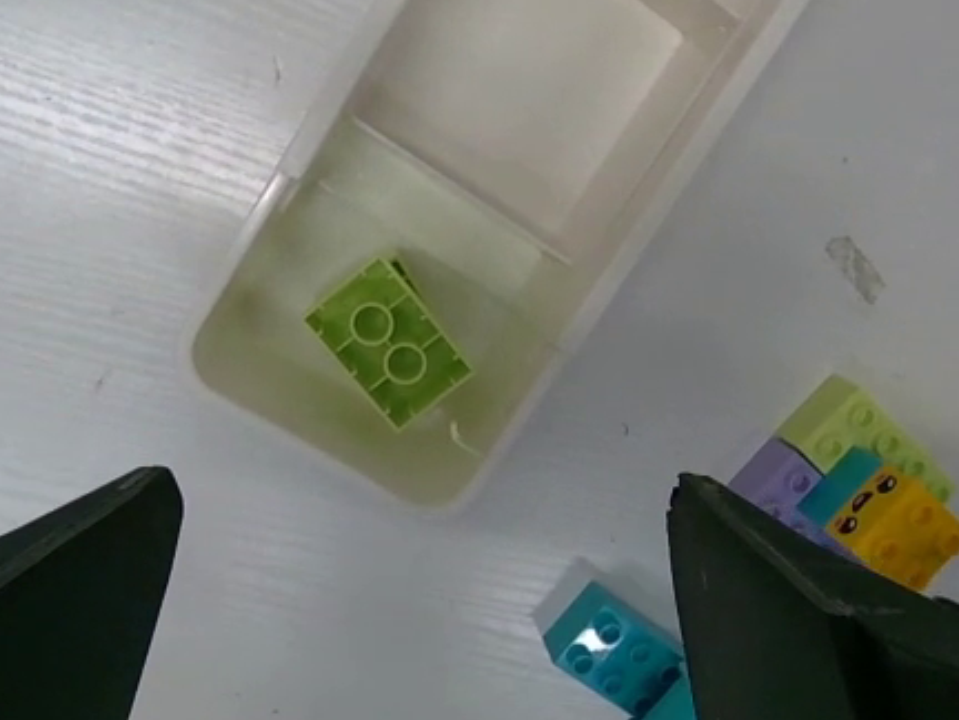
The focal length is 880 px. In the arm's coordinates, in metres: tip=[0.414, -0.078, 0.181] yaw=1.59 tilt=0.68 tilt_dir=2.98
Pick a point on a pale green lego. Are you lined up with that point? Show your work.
Pale green lego: pixel (378, 325)
Where the gripper would land if lowered straight down: (368, 364)
Gap right in the image ≈ 0.003 m
Gap up in the image ≈ 0.011 m
Image right, in the arm's axes = (cos(yaw), sin(yaw)) = (cos(1.59), sin(1.59)) = (-0.019, 1.000)
Image up, in the arm's axes = (-sin(yaw), cos(yaw)) = (-1.000, -0.019)
Move = gap right * image right + gap up * image up = 0.003 * (-0.019, 1.000) + 0.011 * (-1.000, -0.019) = (-0.011, 0.003) m
Goal = tip + move = (0.414, -0.078) + (-0.011, 0.003) = (0.403, -0.075) m
Distance to move = sqrt((-0.011)^2 + 0.003^2) = 0.011 m
Lined up (within 0.02 m)? 0.011 < 0.02, so yes
